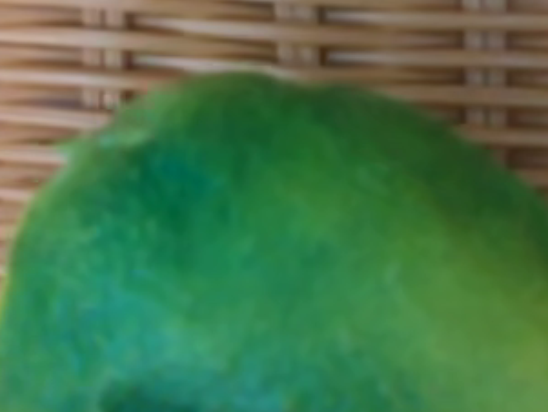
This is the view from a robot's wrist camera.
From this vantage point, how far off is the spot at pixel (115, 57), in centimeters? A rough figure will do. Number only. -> 16
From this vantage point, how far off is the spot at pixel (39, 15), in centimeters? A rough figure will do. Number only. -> 16
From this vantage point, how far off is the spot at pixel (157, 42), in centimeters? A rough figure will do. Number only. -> 15
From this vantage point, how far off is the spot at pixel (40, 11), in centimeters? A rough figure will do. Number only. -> 16
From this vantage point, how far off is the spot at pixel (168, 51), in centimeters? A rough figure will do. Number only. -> 15
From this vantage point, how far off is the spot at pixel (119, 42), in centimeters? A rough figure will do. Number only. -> 16
